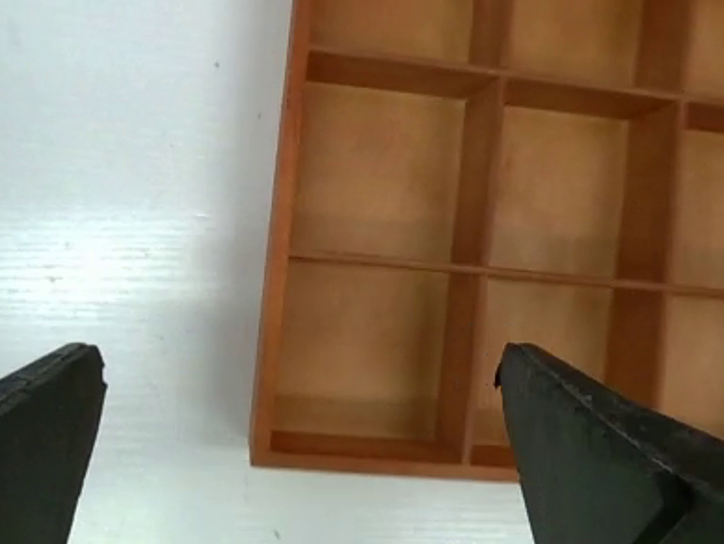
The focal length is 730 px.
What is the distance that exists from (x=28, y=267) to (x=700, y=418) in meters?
0.329

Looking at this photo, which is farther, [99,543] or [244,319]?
[244,319]

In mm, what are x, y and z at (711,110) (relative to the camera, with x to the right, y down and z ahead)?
(161, -74, 341)

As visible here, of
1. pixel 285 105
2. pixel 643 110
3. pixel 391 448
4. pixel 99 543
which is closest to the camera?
pixel 99 543

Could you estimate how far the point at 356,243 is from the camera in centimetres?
34.0

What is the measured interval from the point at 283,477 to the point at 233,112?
17.1cm

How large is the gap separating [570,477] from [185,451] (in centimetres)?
27.9

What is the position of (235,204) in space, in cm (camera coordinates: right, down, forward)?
(-5.9, -3.2, 33.8)

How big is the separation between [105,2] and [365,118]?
12.9cm

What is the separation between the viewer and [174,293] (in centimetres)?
33.3

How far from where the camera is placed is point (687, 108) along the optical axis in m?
0.339

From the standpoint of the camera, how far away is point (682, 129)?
0.330 meters

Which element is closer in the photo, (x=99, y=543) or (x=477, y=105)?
(x=99, y=543)

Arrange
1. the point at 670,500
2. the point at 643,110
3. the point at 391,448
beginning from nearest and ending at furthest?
1. the point at 670,500
2. the point at 391,448
3. the point at 643,110

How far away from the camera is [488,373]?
12.1cm

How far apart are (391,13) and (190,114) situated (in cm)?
10.5

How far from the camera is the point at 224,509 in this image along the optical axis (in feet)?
1.095

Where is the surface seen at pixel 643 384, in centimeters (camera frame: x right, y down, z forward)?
(12.6, 5.1, 33.3)

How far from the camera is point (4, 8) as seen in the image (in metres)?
0.317

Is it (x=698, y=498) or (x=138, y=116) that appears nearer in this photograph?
(x=698, y=498)

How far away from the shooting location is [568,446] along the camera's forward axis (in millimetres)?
90

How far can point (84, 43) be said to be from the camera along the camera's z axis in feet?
1.059

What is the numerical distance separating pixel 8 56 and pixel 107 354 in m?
0.141
